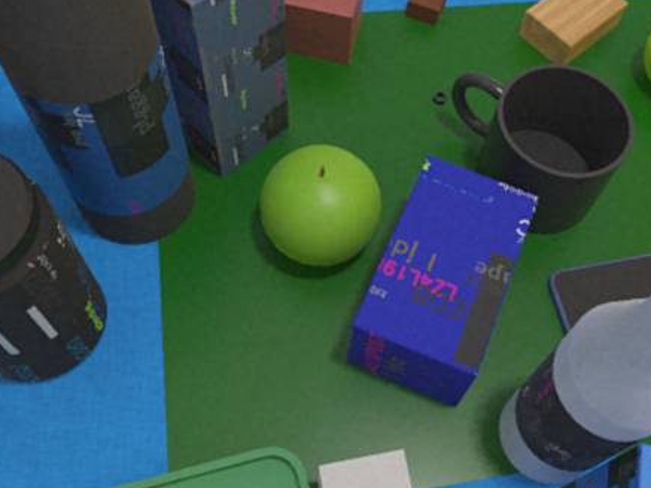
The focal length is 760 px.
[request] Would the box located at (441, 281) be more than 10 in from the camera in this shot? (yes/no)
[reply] Yes.
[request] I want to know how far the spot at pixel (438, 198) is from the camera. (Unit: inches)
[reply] Estimated at 17.8 in.
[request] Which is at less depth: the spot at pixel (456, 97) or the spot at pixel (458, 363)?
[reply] The spot at pixel (458, 363) is nearer.
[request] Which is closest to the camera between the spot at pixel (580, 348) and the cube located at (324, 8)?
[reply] Looks like the spot at pixel (580, 348).
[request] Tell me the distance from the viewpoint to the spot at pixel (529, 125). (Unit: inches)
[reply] Roughly 21.5 in.
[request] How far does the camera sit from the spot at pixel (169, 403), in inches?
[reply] The depth is 18.1 in.
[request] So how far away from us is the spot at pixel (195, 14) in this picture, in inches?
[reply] Around 15.4 in.
